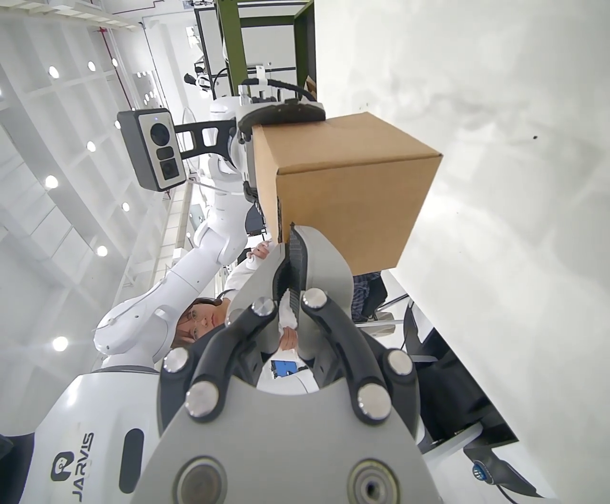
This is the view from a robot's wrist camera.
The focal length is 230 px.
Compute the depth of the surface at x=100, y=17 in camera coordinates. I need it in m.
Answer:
3.909 m from the camera.
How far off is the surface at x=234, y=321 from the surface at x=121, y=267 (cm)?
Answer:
550.4 cm
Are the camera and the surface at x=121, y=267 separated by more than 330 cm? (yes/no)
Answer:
yes
